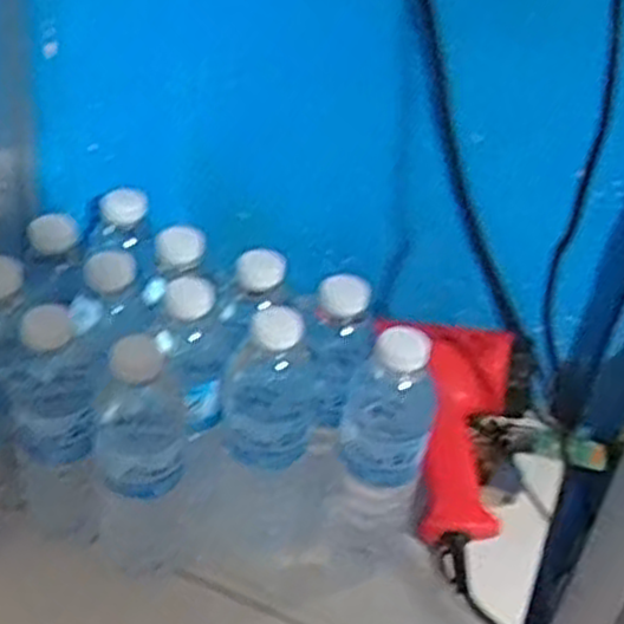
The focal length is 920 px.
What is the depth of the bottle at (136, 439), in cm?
60.8
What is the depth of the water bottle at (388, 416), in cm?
62.9
